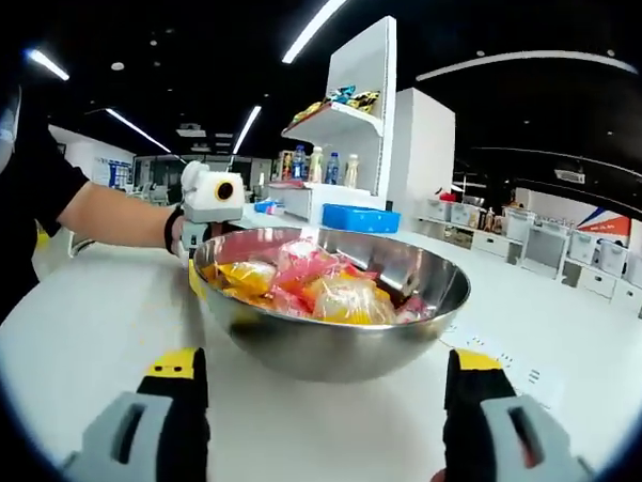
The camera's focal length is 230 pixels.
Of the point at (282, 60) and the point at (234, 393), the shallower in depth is the point at (234, 393).
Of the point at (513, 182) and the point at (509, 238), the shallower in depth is the point at (509, 238).
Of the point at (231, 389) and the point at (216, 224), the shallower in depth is the point at (231, 389).
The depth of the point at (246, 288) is 6.1 in.
